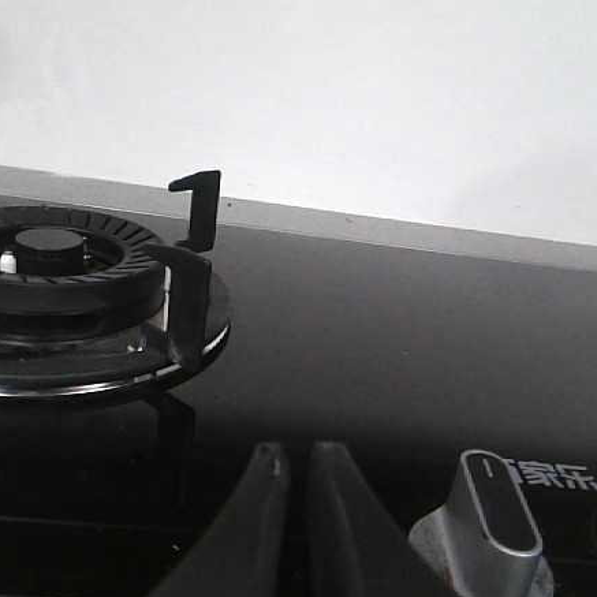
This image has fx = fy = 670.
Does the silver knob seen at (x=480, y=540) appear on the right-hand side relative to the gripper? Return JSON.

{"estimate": true}

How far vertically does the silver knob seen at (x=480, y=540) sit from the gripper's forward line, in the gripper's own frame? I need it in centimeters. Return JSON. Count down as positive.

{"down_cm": 4.9}

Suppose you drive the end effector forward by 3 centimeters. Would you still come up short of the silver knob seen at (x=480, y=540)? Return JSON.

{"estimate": true}

